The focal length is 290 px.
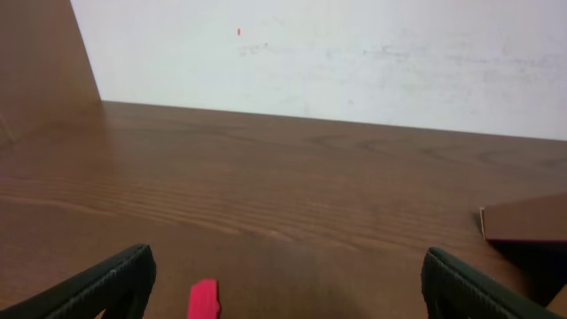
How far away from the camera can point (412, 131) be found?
0.57 meters

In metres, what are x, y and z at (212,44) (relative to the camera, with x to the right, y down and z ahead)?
(-0.149, -0.232, 0.577)

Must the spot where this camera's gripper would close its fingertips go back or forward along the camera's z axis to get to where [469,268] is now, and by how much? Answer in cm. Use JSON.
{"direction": "back", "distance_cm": 1.8}

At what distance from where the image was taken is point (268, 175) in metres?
0.43

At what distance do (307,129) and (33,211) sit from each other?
0.44 metres

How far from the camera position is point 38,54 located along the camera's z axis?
0.54 metres

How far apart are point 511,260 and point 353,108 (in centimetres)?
36.8

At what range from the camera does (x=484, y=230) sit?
1.098 feet

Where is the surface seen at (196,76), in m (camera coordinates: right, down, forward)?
(-0.193, -0.179, 0.617)

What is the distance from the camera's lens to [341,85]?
569mm

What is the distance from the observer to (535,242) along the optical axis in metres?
0.26

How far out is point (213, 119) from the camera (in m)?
0.60

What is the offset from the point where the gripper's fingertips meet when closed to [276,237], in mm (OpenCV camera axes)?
(-10, 54, 235)

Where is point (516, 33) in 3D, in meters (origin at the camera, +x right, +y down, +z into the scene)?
(0.383, -0.212, 0.475)

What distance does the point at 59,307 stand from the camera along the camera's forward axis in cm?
5.8

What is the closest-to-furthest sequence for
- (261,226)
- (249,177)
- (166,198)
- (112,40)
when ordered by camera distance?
(261,226) → (166,198) → (249,177) → (112,40)

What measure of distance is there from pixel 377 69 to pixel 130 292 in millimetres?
549

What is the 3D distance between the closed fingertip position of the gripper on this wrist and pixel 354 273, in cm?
22.3

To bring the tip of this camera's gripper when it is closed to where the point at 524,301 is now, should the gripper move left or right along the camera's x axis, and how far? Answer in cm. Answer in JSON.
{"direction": "right", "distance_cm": 5.2}

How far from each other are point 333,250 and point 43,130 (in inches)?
23.27

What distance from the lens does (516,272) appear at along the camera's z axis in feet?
0.97

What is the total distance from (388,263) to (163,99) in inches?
22.99

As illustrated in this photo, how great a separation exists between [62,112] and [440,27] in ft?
2.48

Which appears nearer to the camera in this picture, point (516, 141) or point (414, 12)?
point (414, 12)

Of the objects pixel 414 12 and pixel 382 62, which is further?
pixel 382 62

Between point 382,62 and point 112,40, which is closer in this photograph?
point 382,62

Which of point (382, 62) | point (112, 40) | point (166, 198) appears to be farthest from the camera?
point (112, 40)
